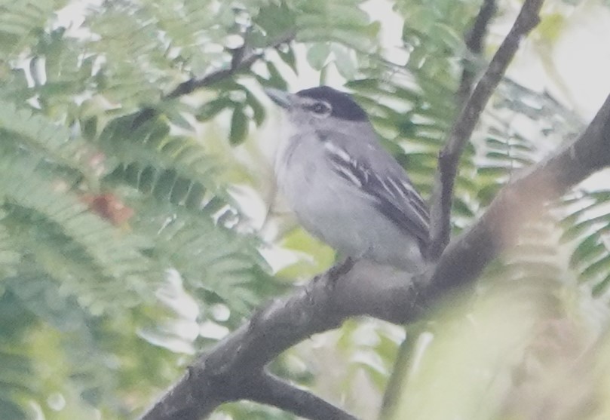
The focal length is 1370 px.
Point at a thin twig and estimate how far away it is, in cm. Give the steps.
Position in the image: (234, 68)
Opposite edges: (167, 98), (293, 35)
Size in the image = √((293 - 167)² + (98 - 35)²) = 141 px
Actual size ≈ 5.7 cm
Distance = focal length · actual size / size in the image = 1370 · 5.7 / 141 = 55.4 cm
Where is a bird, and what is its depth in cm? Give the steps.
Position in the image: (347, 181)
Opposite edges: (277, 89), (413, 271)
Size in the image = √((413 - 277)² + (271 - 89)²) = 227 px
Actual size ≈ 11.8 cm
Distance = focal length · actual size / size in the image = 1370 · 11.8 / 227 = 71.2 cm
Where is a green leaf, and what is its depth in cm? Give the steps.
Position in the image: (238, 126)
Opposite edges: (235, 145), (240, 106)
Size in the image = √((240 - 235)² + (145 - 106)²) = 39 px
Actual size ≈ 1.7 cm
Distance = focal length · actual size / size in the image = 1370 · 1.7 / 39 = 59.7 cm
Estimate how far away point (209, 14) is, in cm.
48.1
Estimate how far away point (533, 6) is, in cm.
42.5
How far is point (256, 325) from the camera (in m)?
0.511
